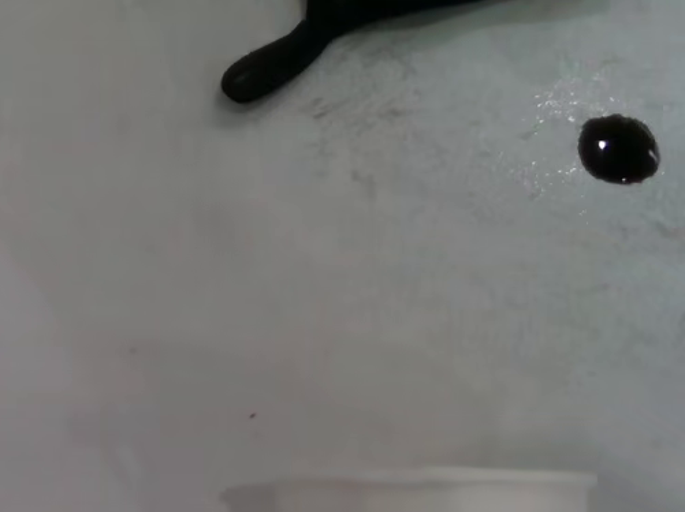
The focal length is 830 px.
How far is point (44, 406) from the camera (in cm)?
25.7
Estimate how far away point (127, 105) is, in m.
0.29
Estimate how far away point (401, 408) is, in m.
0.25
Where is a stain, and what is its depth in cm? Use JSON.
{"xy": [618, 150], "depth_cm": 26.6}
